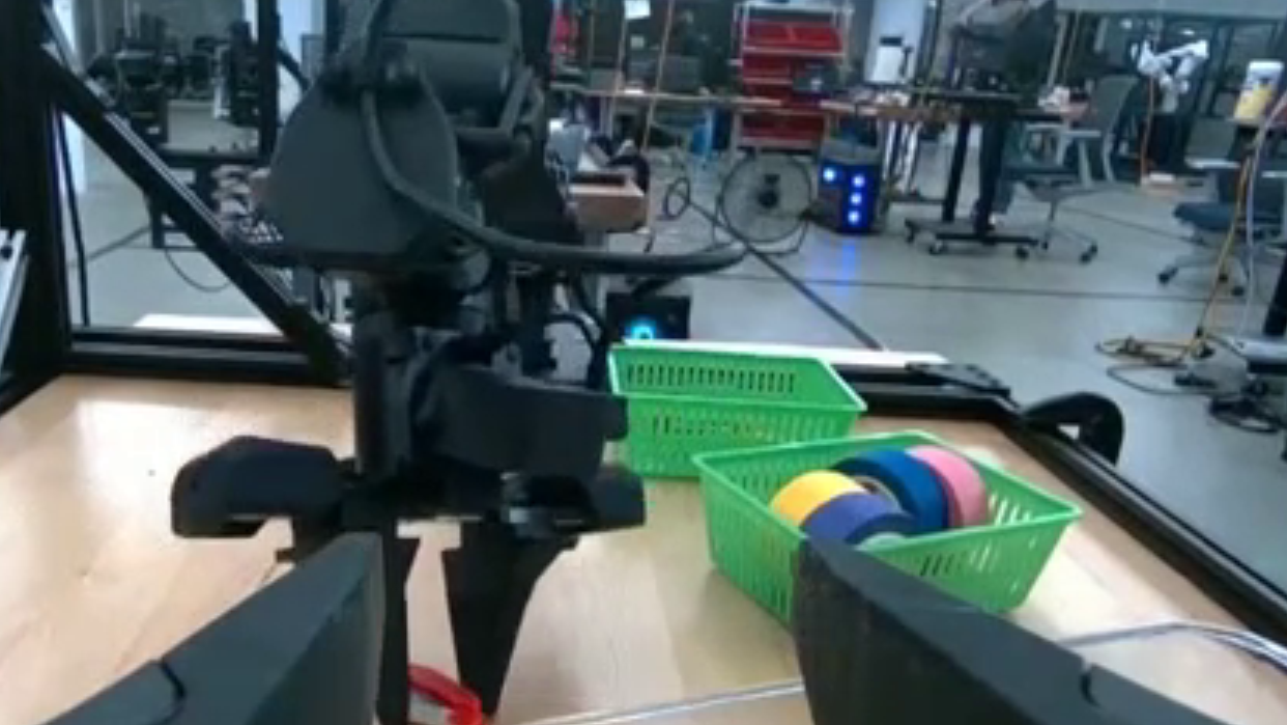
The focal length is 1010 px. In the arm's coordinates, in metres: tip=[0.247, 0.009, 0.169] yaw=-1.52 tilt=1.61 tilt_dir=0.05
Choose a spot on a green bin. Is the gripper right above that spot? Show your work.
Green bin: pixel (881, 502)
Going straight down, the gripper lands: below the image
Offset right in the image: about 0.167 m
Offset up in the image: about 0.327 m
Image right, in the arm's axes = (cos(yaw), sin(yaw)) = (cos(-1.52), sin(-1.52)) = (0.051, -0.999)
Image up, in the arm's axes = (-sin(yaw), cos(yaw)) = (0.999, 0.051)
Move = offset right * image right + offset up * image up = 0.167 * (0.051, -0.999) + 0.327 * (0.999, 0.051) = (0.335, -0.150) m
Goal = tip + move = (0.247, 0.009) + (0.335, -0.150) = (0.582, -0.141) m
Distance to move = sqrt(0.335^2 + (-0.150)^2) = 0.367 m
Lined up (within 0.02 m)? 0.367 >= 0.02, so no
